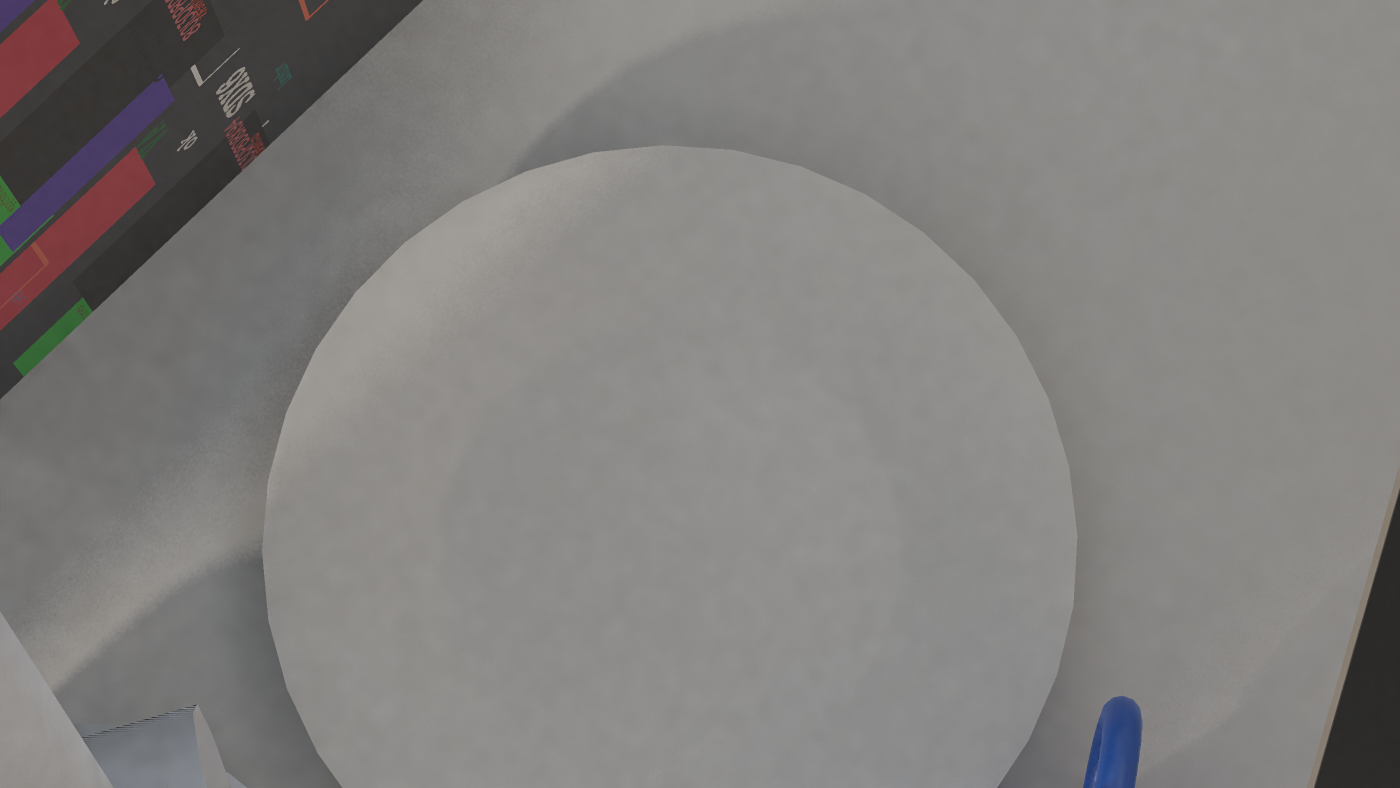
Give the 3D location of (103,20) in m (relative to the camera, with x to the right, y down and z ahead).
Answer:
(-0.136, -0.085, 1.097)

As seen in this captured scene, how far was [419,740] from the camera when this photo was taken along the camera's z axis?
4.148 ft

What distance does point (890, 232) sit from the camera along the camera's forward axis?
1280 millimetres

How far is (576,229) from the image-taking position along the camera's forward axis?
1.286 meters

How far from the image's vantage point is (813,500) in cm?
128.4

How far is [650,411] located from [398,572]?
8.0 centimetres

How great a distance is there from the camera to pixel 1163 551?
1285 mm

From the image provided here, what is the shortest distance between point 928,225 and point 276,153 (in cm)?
17.8

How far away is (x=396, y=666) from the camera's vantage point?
1.270 meters

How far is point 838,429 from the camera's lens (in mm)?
1287

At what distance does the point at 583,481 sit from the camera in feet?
4.215

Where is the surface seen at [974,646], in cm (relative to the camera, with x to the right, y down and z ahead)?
(7.3, 6.7, 126.8)

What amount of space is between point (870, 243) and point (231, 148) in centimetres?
17.2

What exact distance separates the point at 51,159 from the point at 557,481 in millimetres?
195

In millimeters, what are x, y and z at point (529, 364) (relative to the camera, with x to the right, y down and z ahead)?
(-46, -8, 1289)

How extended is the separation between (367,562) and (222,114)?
127 millimetres

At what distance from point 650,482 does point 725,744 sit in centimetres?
7.3

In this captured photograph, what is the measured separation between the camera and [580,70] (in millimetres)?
1308
